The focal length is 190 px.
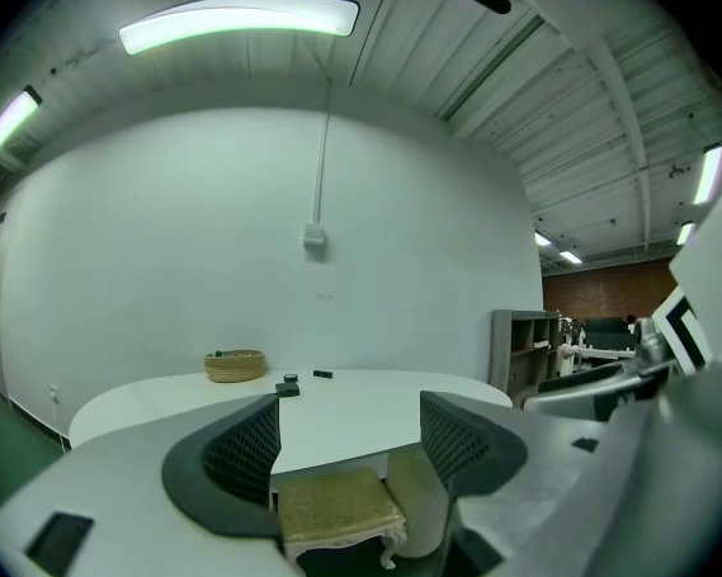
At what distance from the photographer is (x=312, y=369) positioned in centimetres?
74.8

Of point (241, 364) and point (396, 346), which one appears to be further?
point (396, 346)

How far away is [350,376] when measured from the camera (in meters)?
0.704

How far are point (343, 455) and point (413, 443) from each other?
13.2 centimetres

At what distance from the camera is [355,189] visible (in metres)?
0.912

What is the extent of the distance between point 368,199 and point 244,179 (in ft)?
1.984

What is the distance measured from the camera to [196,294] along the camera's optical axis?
64.1 centimetres

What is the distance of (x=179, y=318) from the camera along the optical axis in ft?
1.989

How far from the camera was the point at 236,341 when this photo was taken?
0.671m

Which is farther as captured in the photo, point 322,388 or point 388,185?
point 388,185

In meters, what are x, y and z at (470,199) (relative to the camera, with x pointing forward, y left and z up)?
(1.173, -0.745, 0.616)

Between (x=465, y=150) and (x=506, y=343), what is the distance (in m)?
1.456

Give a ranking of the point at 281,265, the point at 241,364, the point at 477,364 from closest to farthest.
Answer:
the point at 241,364 < the point at 281,265 < the point at 477,364

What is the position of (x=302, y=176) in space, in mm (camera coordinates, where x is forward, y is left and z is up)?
(839, 275, 541)

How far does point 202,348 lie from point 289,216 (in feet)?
2.215

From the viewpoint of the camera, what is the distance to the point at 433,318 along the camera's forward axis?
0.955 metres

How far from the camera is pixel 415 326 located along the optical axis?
0.916m

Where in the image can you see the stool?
[338,507]
